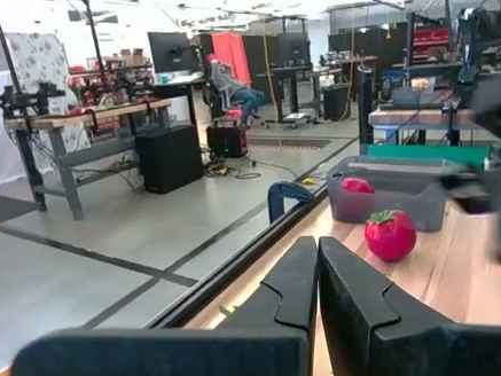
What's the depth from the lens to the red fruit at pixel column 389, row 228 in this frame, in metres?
Its depth is about 0.478 metres.
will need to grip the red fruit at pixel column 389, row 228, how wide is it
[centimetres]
roughly 6.3 centimetres
